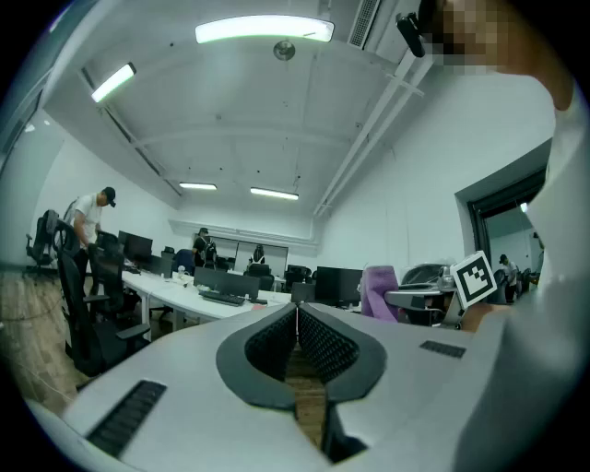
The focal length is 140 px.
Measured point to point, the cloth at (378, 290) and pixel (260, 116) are 2.9 m apart.
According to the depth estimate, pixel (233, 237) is 4.5 m from the camera.
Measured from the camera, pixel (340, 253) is 2.9 m away.
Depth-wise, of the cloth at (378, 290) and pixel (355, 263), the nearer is the cloth at (378, 290).
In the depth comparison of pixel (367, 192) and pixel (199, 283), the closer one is pixel (199, 283).
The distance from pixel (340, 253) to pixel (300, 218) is 2.0 m.
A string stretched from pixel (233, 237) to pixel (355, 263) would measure 3.9 m.
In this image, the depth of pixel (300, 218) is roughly 4.5 m.
